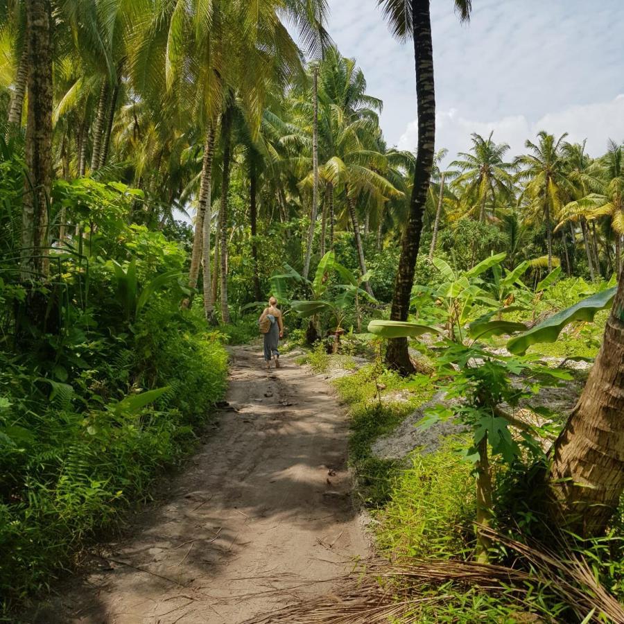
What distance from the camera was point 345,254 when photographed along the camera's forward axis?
84.7 ft

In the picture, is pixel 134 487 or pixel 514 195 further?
pixel 514 195

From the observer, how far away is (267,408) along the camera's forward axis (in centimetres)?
745

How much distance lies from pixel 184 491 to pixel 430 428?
2634mm

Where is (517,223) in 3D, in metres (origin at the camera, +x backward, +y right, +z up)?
(-40.56, 17.68, 7.60)

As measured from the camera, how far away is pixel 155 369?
6113mm

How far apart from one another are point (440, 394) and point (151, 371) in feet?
12.6

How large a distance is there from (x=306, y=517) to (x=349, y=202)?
19.7 meters

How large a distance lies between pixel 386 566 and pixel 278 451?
9.33 ft

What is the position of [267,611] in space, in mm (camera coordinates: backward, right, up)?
(-2816, -267, -1787)

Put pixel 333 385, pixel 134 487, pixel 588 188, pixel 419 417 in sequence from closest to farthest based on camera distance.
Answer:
pixel 134 487, pixel 419 417, pixel 333 385, pixel 588 188

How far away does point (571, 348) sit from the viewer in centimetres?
1010

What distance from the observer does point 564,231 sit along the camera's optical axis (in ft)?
139

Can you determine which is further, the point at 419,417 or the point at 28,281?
the point at 419,417

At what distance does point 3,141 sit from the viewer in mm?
4875

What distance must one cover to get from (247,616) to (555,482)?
193 cm

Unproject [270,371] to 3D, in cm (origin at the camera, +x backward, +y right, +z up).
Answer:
(-1051, -93, -134)

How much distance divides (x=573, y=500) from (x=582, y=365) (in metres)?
6.75

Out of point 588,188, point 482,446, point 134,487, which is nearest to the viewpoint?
point 482,446

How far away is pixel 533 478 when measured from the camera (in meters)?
2.75

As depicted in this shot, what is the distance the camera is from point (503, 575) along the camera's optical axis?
99.9 inches

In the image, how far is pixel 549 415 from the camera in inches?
109

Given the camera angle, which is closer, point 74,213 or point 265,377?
point 74,213
